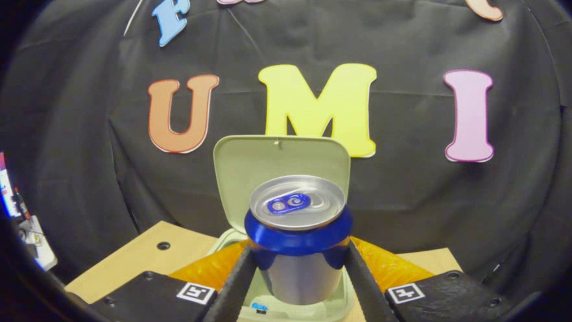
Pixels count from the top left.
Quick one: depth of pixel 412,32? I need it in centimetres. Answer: 40.1 centimetres.
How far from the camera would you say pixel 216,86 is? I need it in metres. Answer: 0.618 metres.
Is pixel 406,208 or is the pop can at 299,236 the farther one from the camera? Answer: Pixel 406,208.
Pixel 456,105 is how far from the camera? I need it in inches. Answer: 16.0 inches.
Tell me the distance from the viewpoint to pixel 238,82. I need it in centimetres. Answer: 60.1 centimetres.
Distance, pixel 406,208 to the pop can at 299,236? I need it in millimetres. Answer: 588 millimetres.
